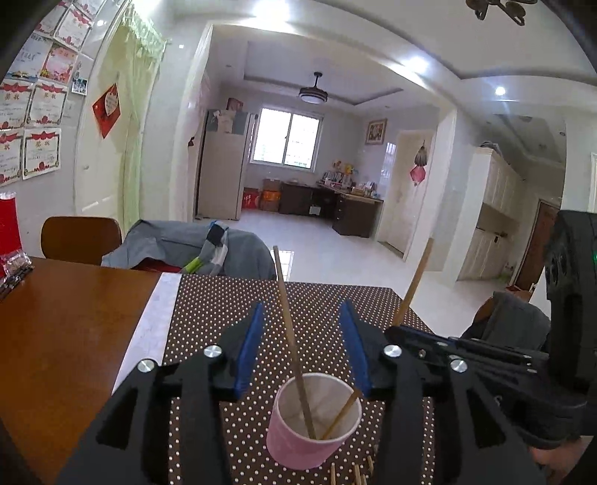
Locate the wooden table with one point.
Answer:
(63,336)

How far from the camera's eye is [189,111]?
5.620ft

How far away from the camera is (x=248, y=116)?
300.0cm

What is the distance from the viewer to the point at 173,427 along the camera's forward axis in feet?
0.596

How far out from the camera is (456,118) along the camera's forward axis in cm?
216.5

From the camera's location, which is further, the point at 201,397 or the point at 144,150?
the point at 144,150

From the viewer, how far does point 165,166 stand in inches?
67.25

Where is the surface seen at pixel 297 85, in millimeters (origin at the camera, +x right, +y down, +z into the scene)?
(-60, -3076, 3526)

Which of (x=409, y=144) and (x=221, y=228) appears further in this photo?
(x=409, y=144)

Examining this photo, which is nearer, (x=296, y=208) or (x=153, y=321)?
(x=153, y=321)

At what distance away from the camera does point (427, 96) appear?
6.999 ft

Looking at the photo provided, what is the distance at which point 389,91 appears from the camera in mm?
2869

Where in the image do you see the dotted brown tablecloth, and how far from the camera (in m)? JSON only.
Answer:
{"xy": [209, 317], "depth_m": 0.401}

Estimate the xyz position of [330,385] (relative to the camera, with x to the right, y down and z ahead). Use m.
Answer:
(0.030, 0.134, 0.196)

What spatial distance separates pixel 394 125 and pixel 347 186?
162.7cm

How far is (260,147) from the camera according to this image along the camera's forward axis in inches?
171.41

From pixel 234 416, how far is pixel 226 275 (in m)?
0.435

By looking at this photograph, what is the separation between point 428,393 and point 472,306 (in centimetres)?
293.3

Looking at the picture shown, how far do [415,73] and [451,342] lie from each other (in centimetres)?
300.9

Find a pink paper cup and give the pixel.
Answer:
(315, 424)
